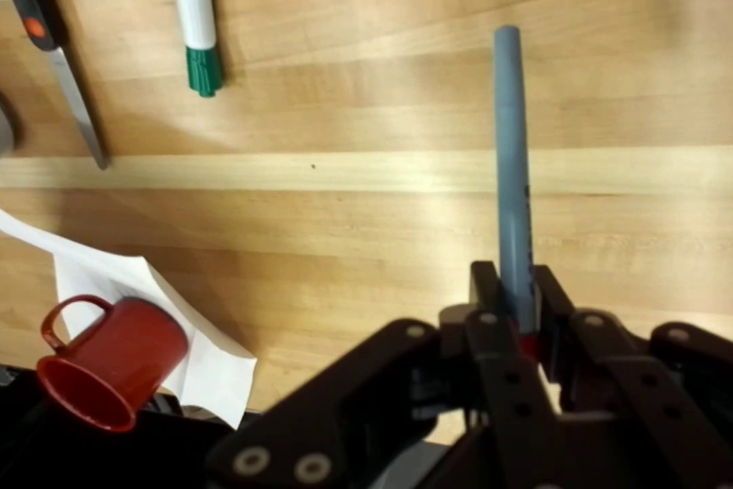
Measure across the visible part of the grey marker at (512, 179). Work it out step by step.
True size ≈ 9.6 cm
Opposite edges: (504, 26), (520, 332)
Size in pixels = √((520 - 504)² + (332 - 26)²) = 306 px
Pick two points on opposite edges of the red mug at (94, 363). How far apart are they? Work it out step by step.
True size ≈ 10.9 cm
Opposite edges: (64, 406), (142, 299)
Size in pixels = √((142 - 64)² + (406 - 299)²) = 132 px
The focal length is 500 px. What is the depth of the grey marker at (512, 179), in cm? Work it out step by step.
Depth = focal length · true size / size in pixels = 500 · 9.6 / 306 = 15.7 cm
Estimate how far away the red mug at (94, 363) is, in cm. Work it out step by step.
Depth = focal length · true size / size in pixels = 500 · 10.9 / 132 = 41.3 cm
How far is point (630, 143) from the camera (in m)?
0.246
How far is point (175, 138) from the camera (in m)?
0.331
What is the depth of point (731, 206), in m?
0.249
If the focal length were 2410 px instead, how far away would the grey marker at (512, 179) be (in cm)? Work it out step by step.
Depth = focal length · true size / size in pixels = 2410 · 9.6 / 306 = 75.6 cm
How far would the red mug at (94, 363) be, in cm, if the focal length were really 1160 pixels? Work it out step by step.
Depth = focal length · true size / size in pixels = 1160 · 10.9 / 132 = 95.8 cm
